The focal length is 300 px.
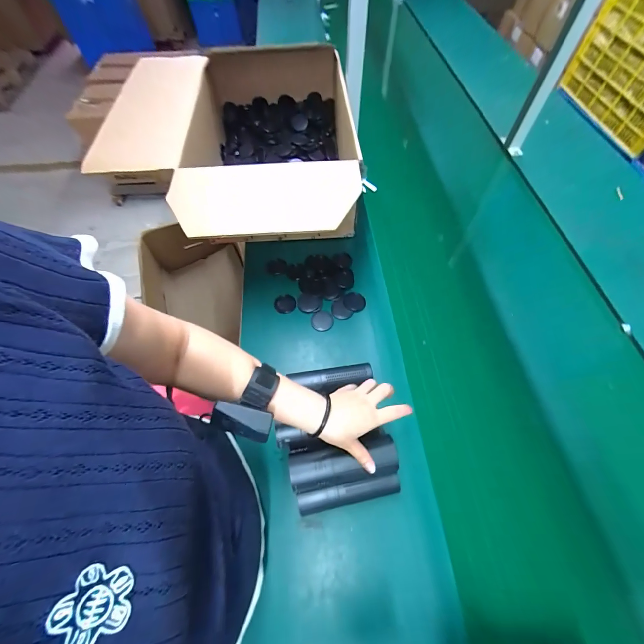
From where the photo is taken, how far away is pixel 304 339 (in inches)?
25.96

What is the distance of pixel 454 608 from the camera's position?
456mm

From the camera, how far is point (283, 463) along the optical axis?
0.53 m

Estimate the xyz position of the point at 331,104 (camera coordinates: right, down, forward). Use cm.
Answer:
(3.2, -71.2, 96.6)

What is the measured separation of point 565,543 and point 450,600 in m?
0.22

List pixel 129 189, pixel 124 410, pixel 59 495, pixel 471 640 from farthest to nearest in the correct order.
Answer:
1. pixel 129 189
2. pixel 471 640
3. pixel 124 410
4. pixel 59 495

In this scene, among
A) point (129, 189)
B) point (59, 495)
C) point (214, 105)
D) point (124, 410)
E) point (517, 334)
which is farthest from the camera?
point (129, 189)

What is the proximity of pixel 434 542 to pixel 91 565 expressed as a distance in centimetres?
56.4

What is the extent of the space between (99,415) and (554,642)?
64.3cm

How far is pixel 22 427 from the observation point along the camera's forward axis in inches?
5.88

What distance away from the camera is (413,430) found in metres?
0.67

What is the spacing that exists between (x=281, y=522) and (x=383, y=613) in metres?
0.20

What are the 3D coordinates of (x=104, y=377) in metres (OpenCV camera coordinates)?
(-0.139, 0.035, 0.188)

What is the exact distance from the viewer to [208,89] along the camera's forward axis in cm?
96.3

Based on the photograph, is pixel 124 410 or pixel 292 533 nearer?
pixel 124 410

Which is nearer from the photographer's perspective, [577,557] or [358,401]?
[358,401]

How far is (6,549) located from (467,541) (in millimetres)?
631

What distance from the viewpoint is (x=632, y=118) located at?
1350mm

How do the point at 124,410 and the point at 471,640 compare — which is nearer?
the point at 124,410

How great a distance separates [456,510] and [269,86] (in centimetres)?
126.3

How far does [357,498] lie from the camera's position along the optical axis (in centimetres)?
46.5

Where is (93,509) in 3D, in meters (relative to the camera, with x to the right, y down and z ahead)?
(-0.125, 0.102, 0.161)

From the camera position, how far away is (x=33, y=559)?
13.9cm
